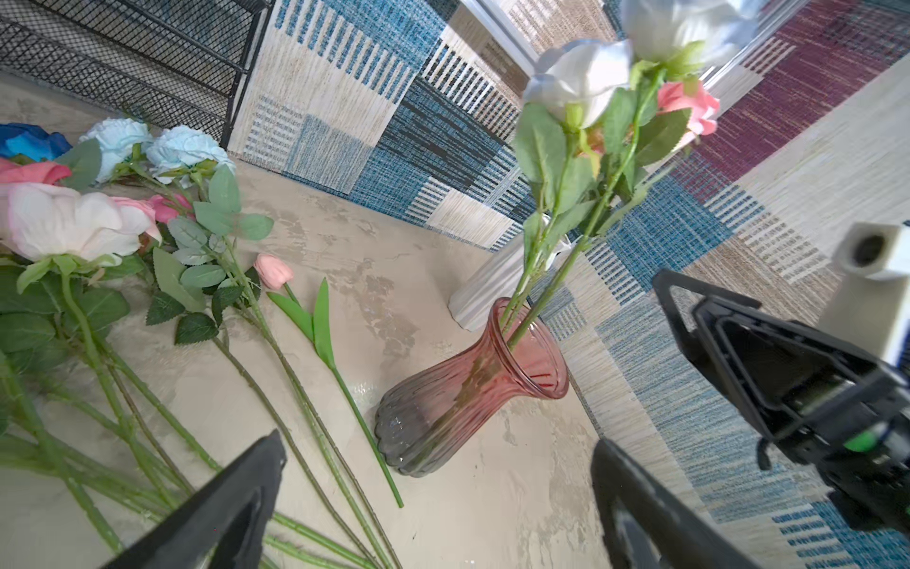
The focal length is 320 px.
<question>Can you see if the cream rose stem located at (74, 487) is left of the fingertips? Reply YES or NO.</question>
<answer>YES</answer>
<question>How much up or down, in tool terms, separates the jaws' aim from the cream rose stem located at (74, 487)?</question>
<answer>4.8 inches down</answer>
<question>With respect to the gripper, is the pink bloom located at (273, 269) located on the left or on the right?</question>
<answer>left</answer>
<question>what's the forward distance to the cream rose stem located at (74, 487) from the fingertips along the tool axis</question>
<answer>2.6 inches</answer>
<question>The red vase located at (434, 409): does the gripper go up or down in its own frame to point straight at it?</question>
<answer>down</answer>
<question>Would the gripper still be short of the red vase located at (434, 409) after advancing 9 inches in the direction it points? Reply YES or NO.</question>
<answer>NO</answer>
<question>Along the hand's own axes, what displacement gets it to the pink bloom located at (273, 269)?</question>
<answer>8.0 inches left, 3.2 inches down and 11.4 inches forward</answer>
